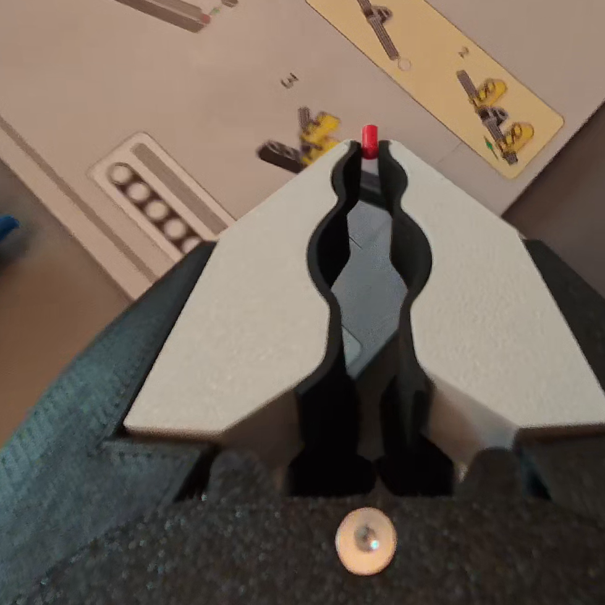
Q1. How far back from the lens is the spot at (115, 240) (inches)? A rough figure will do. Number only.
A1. 6

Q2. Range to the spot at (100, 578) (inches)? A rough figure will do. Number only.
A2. 2

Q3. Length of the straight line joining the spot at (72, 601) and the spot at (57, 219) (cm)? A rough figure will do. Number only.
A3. 12

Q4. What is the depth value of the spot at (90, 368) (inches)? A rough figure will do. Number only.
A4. 3

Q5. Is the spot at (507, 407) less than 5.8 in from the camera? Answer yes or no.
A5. Yes.

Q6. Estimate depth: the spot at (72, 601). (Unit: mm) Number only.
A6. 56

